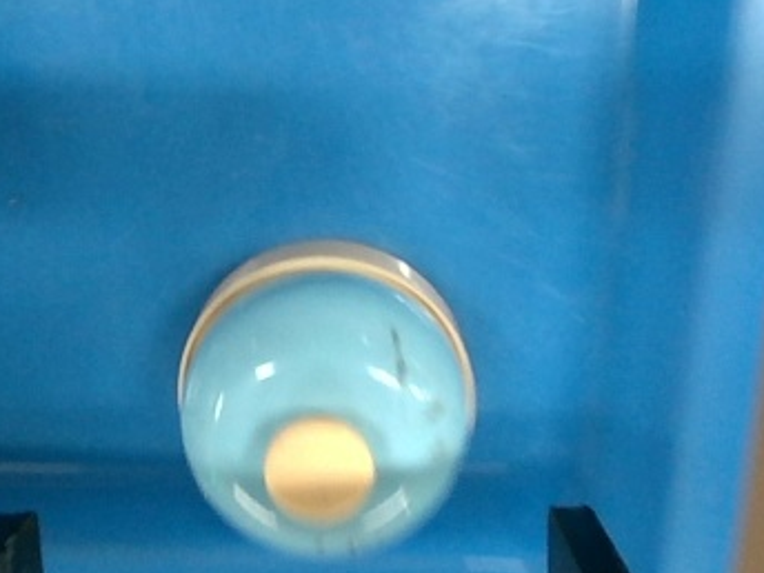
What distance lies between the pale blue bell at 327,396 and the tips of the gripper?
26 mm
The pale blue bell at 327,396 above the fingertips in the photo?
yes
